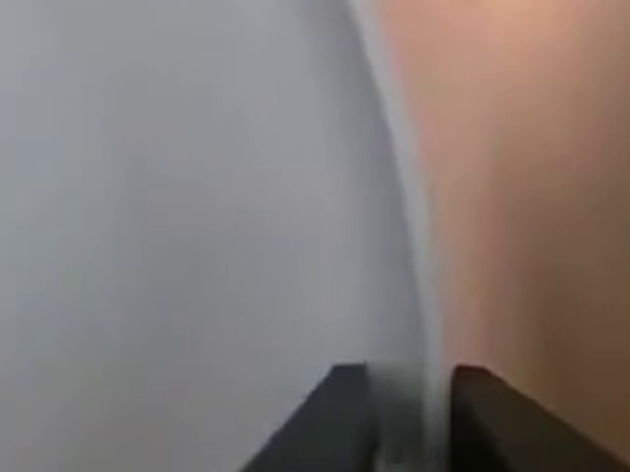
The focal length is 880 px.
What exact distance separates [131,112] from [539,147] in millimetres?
53

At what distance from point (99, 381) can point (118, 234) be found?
0.060ft

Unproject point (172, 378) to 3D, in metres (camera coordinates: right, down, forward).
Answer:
(-0.018, 0.018, 0.108)

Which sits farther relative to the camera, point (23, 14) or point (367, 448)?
point (23, 14)

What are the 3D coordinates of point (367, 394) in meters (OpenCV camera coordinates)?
(0.006, 0.017, 0.097)

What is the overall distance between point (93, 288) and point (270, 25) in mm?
39

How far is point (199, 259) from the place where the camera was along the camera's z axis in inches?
4.29

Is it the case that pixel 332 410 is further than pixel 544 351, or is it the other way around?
pixel 544 351

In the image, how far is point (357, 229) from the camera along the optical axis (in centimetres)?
11.0

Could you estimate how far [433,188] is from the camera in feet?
0.38

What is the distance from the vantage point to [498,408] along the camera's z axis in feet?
0.30

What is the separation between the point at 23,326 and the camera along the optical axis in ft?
0.35

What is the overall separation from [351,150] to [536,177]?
2.6 centimetres

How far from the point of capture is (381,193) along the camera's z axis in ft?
0.36

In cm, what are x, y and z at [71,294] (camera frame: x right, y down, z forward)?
(-3.0, 0.7, 10.8)

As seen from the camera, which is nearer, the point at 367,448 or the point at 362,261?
the point at 367,448

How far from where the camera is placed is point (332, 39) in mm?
111

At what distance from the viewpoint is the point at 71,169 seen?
109 millimetres

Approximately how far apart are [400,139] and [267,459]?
0.05 m

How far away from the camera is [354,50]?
0.365 ft
